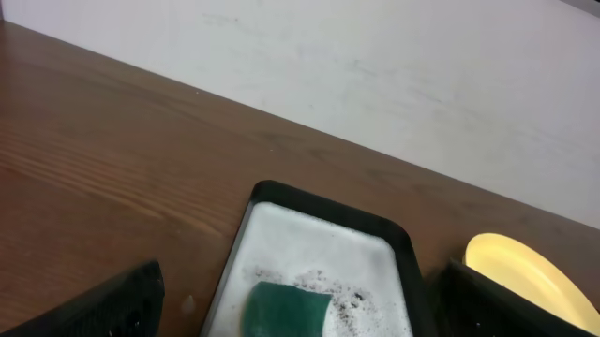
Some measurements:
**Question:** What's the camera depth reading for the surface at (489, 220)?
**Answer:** Maybe 21.5 in.

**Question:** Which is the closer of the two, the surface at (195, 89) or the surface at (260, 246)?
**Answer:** That would be the surface at (260, 246).

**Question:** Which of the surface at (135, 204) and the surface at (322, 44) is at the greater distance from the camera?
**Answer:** The surface at (322, 44) sits farther back.

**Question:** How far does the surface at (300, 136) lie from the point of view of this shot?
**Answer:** Roughly 22.1 in from the viewpoint.

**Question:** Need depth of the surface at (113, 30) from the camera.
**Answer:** Approximately 19.6 in.

